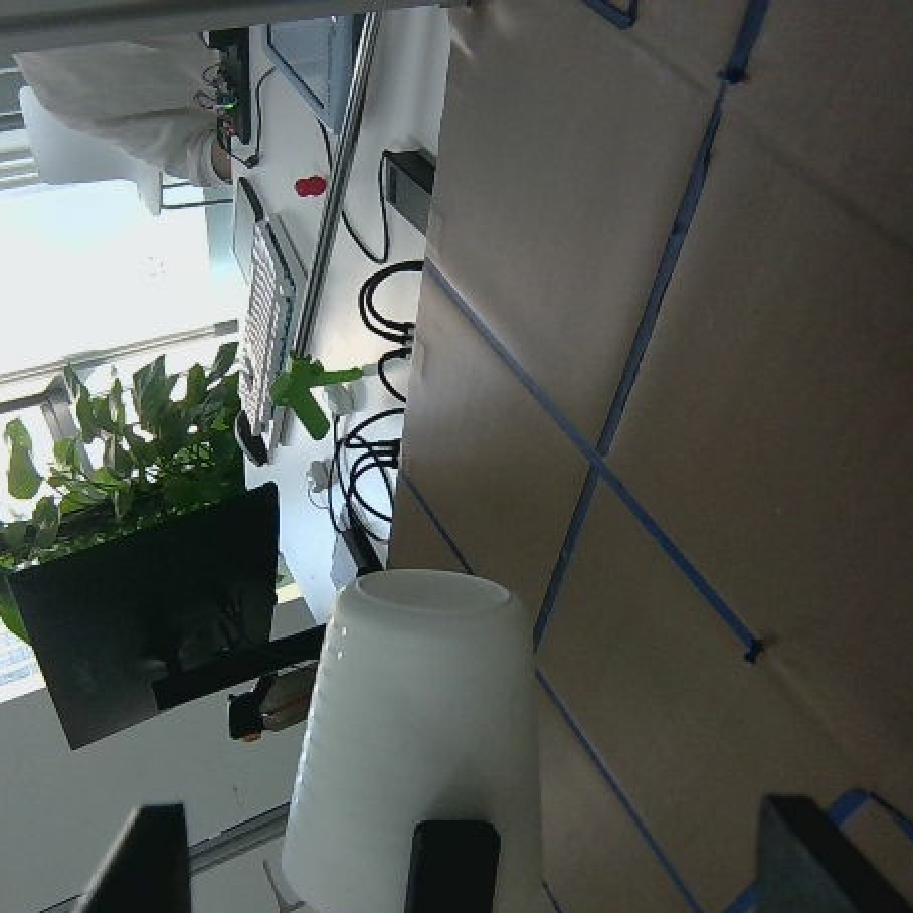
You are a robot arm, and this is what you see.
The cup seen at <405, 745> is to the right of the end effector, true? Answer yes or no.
no

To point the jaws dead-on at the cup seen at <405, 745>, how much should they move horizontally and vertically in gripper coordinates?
left: 10mm and down: 20mm

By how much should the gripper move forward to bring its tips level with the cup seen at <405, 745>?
around 82mm

